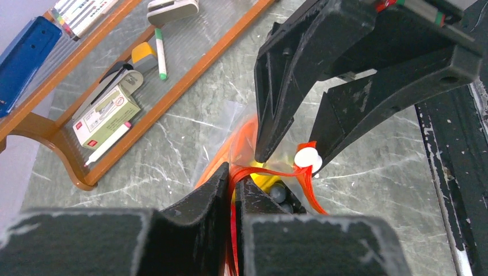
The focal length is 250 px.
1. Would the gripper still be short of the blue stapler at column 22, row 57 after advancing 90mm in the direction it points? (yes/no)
Yes
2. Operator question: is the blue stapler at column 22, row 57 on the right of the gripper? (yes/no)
No
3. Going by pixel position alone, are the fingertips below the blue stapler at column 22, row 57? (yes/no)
Yes
